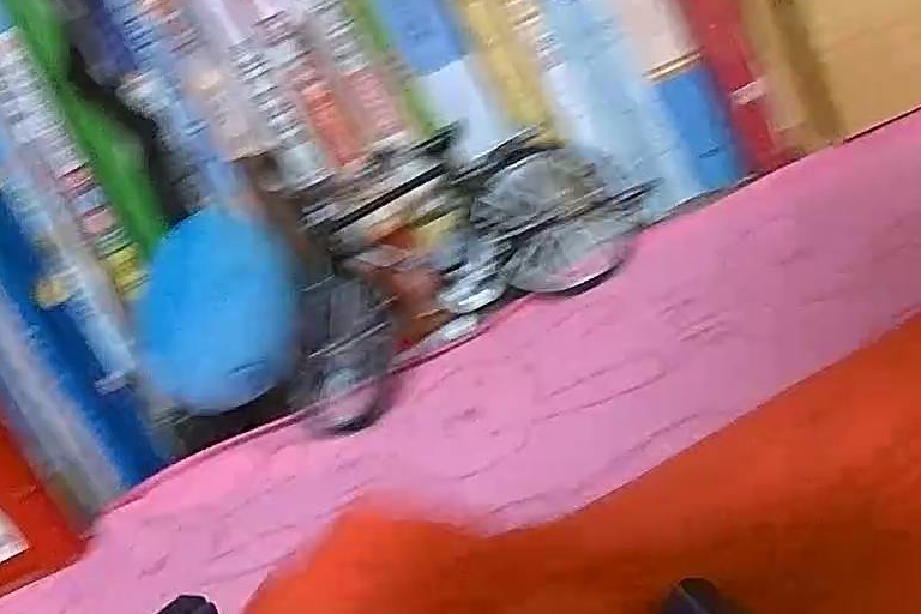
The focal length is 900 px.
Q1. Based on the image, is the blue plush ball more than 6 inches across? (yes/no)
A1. No

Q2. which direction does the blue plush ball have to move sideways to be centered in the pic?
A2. Right

